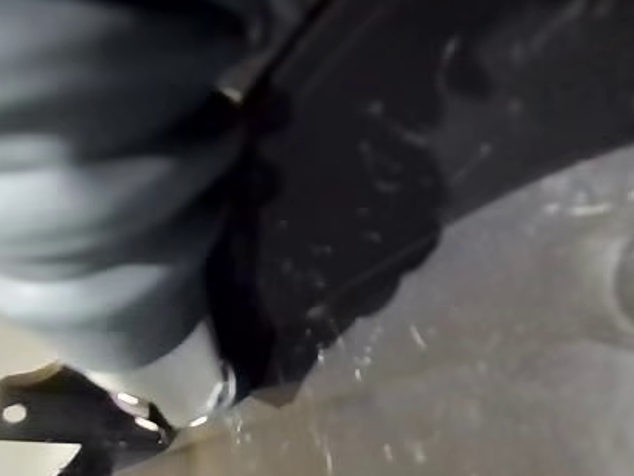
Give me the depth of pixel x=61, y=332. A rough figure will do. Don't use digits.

nine centimetres

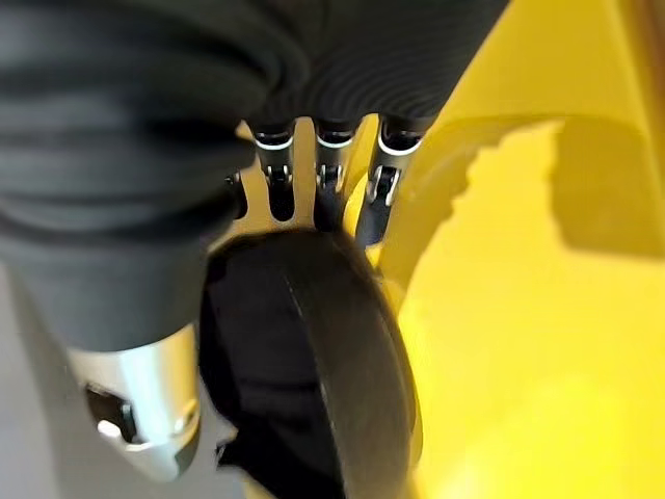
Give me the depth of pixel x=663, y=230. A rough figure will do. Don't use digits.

twelve centimetres

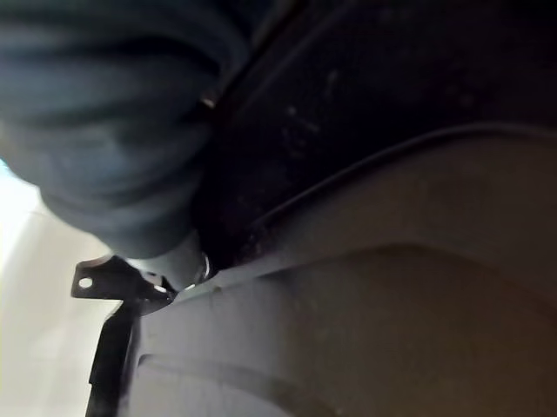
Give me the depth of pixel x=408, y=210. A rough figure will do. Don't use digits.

nine centimetres

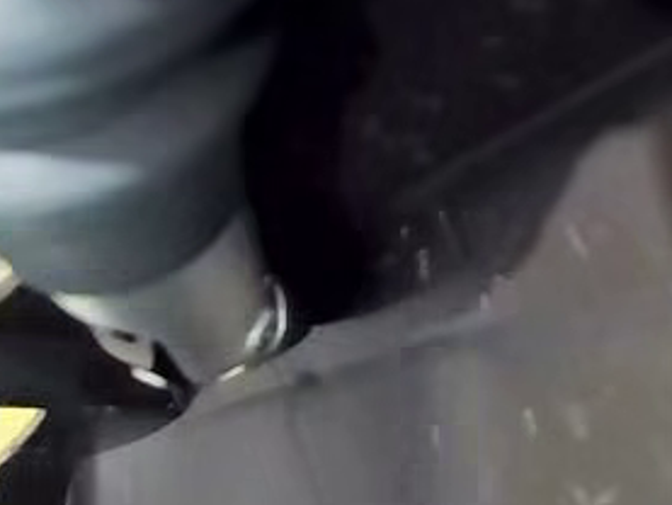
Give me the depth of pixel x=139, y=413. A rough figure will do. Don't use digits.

twenty centimetres

